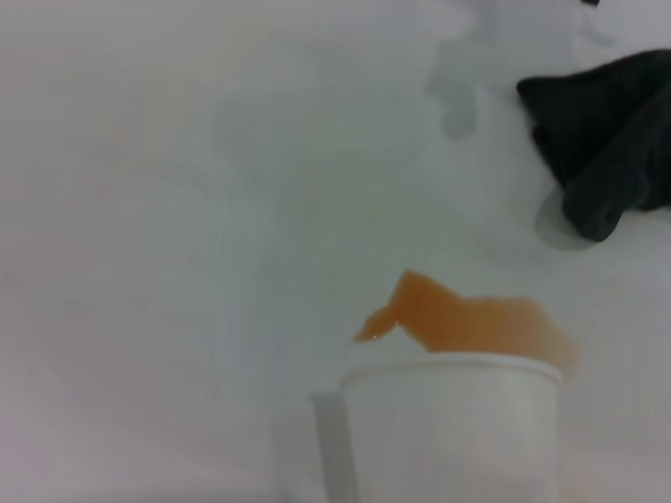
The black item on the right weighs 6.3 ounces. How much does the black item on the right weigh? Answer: 6.3 ounces
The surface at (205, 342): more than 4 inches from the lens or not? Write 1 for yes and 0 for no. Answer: 1
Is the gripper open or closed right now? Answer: Can't tell from this view
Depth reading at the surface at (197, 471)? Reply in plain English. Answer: It's roughly 9.6 inches from the lens.
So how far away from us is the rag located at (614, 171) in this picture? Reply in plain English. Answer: I'd say 11.2 inches.
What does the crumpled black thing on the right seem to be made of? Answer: Fabric
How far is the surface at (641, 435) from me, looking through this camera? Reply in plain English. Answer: The depth is 10.2 inches.
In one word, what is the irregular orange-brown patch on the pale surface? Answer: Spill
